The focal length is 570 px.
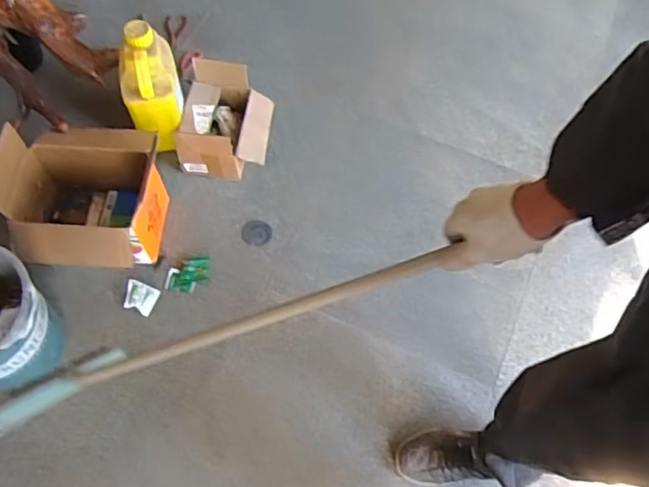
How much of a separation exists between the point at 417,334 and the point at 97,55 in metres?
1.098

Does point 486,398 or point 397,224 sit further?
point 397,224

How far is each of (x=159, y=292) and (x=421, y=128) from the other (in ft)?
2.789

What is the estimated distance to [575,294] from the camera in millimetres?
1379

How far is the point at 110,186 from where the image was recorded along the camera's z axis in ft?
4.714

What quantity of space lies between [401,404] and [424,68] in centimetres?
101.4

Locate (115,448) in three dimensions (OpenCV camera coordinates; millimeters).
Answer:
(-435, 425, 1165)

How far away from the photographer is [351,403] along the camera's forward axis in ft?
4.082

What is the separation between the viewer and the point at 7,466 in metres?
1.143

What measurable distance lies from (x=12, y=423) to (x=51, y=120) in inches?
35.04

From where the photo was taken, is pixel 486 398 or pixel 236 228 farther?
pixel 236 228

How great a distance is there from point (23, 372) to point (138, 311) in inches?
10.56

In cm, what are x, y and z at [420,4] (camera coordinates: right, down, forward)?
(30.8, -77.3, 187.1)

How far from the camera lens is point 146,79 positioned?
1333 mm

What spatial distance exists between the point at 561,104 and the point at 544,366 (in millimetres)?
1099

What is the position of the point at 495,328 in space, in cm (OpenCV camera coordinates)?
(40.0, 19.9, 134.8)

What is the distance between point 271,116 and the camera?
152.7cm

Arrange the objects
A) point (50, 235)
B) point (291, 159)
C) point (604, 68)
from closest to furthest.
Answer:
point (50, 235)
point (291, 159)
point (604, 68)

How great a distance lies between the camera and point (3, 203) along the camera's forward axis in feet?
4.011

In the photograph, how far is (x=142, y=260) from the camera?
1358 millimetres

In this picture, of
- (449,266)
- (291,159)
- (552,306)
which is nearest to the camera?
(449,266)

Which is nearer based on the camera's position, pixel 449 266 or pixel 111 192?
pixel 449 266

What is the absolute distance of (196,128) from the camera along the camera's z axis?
152.8 cm
